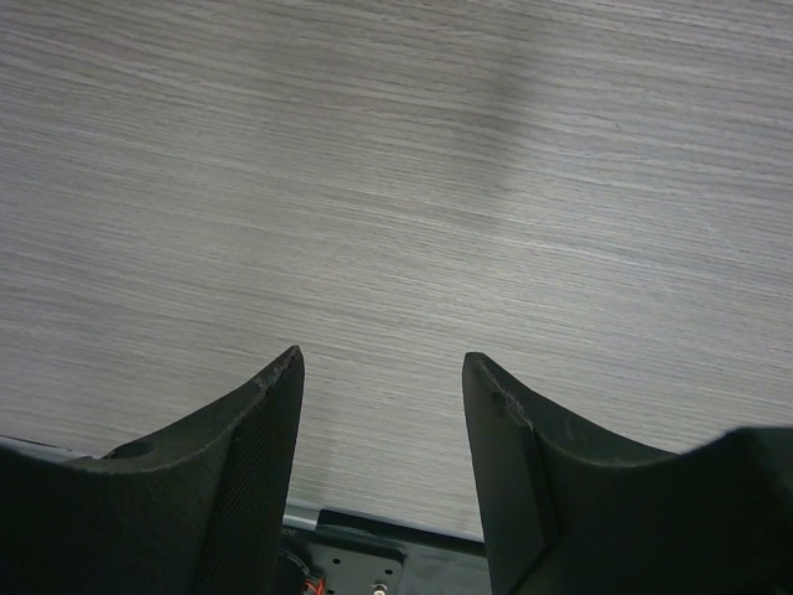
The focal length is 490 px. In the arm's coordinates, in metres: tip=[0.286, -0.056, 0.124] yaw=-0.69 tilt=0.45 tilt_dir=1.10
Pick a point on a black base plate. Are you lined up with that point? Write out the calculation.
Black base plate: pixel (359, 564)
Where the gripper would land: (411, 243)
Gap right in the image ≈ -0.034 m
Gap up in the image ≈ -0.259 m
Image right, in the arm's axes = (cos(yaw), sin(yaw)) = (cos(-0.69), sin(-0.69)) = (0.771, -0.637)
Image up, in the arm's axes = (-sin(yaw), cos(yaw)) = (0.637, 0.771)
Move = gap right * image right + gap up * image up = -0.034 * (0.771, -0.637) + (-0.259) * (0.637, 0.771) = (-0.191, -0.178) m
Target = tip + move = (0.286, -0.056) + (-0.191, -0.178) = (0.095, -0.234) m
Distance to move = sqrt((-0.191)^2 + (-0.178)^2) = 0.261 m
Lined up (within 0.02 m)? 0.261 >= 0.02, so no
